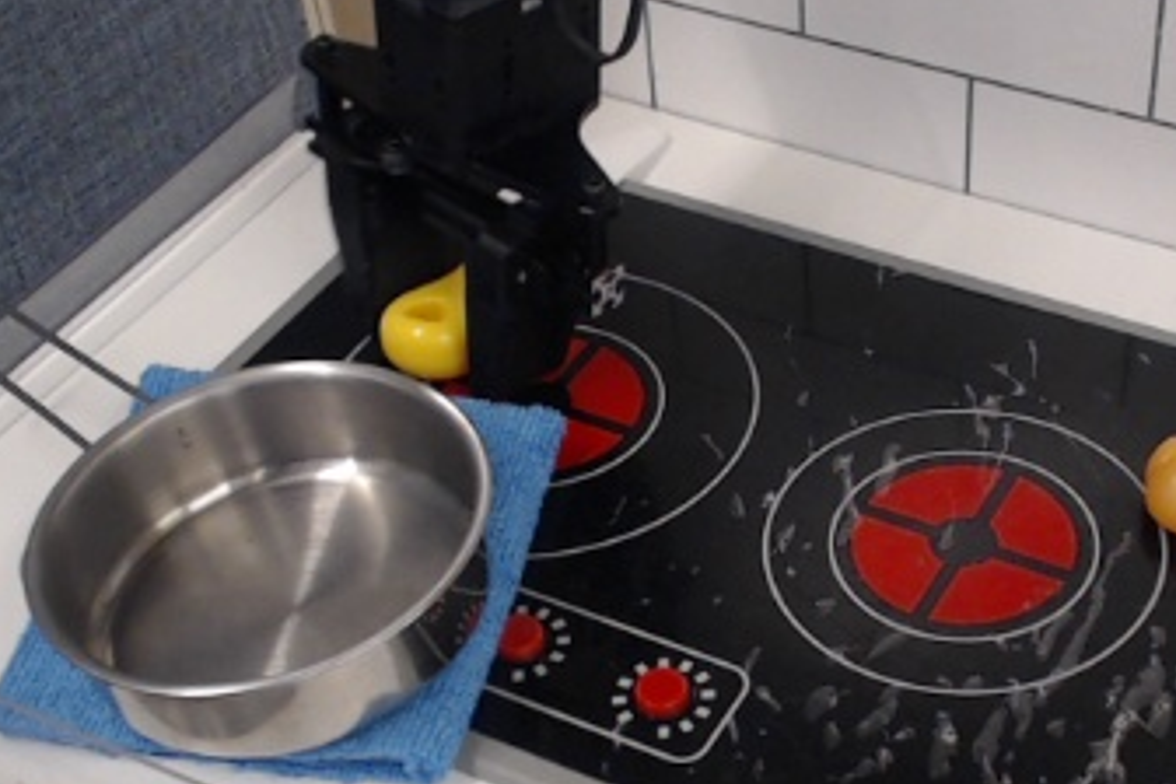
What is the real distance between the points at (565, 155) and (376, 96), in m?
0.052
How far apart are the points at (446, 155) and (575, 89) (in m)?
0.037
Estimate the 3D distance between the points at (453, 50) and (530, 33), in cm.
2.1
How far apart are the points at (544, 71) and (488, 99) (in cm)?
1.7
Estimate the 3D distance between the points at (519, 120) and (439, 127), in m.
0.019
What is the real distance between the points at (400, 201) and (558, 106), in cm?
4.8
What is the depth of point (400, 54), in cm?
47.6
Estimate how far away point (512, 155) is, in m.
0.478
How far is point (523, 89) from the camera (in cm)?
48.4
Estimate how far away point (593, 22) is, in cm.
49.2
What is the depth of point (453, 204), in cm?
49.9
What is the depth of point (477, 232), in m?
0.498
